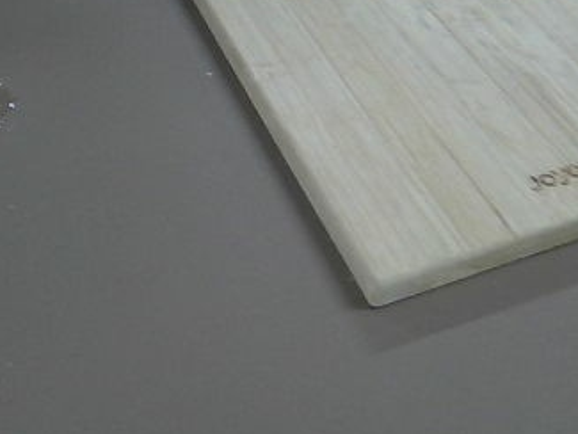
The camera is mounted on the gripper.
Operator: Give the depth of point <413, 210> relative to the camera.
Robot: ~34.9 centimetres.
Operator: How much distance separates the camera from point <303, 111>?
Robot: ~39.4 centimetres.
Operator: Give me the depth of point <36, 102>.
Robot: ~42.9 centimetres.
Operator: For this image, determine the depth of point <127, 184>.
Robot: ~38.7 centimetres.
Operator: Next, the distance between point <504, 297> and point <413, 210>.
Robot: ~5.1 centimetres.
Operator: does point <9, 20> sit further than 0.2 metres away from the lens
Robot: Yep.
